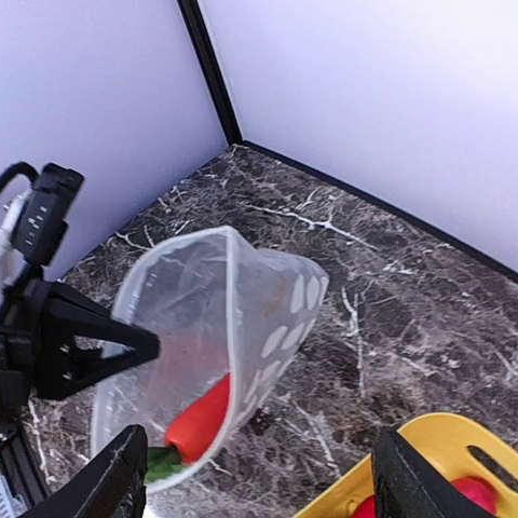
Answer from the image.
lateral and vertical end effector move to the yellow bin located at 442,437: 0.182 meters to the right; 0.205 meters down.
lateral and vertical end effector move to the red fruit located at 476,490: 0.209 meters to the right; 0.228 meters down.
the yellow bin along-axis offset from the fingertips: 0.141 meters.
